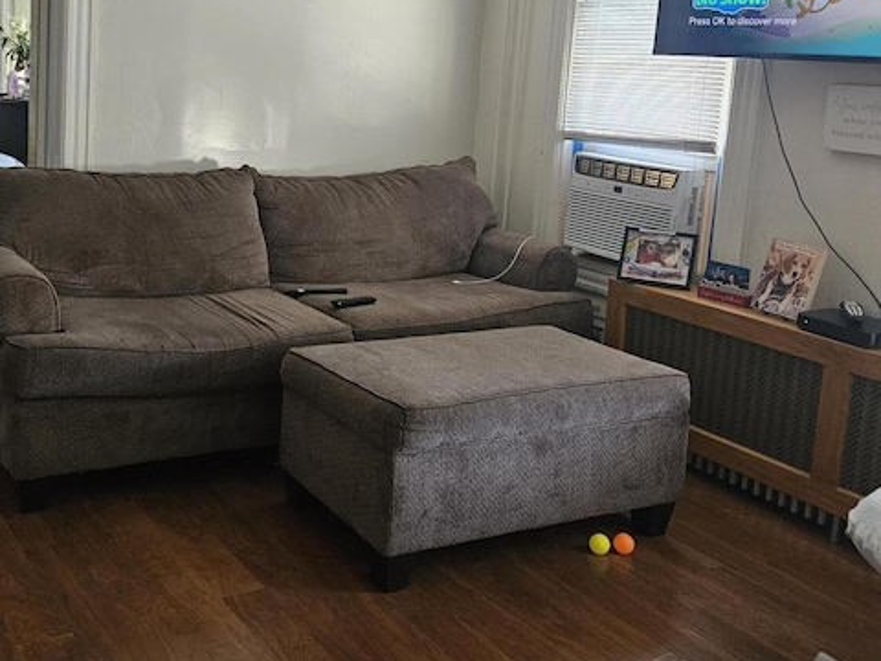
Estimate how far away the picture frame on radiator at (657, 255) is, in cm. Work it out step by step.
Opposite edges: (621, 251), (694, 263)
Physical size: about 25.5 cm
Apparent size = sqrt((694 - 621)^2 + (263 - 251)^2) = 74 px
Focal length: about 1040 px
Distance from the camera = focal length * physical size / apparent size = 1040 * 25.5 / 74 = 358.4 cm
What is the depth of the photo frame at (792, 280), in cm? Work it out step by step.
Opposite edges: (799, 244), (775, 317)
Physical size: about 23.8 cm
Apparent size = sqrt((799 - 775)^2 + (317 - 244)^2) = 77 px
Distance from the camera = focal length * physical size / apparent size = 1040 * 23.8 / 77 = 321.5 cm
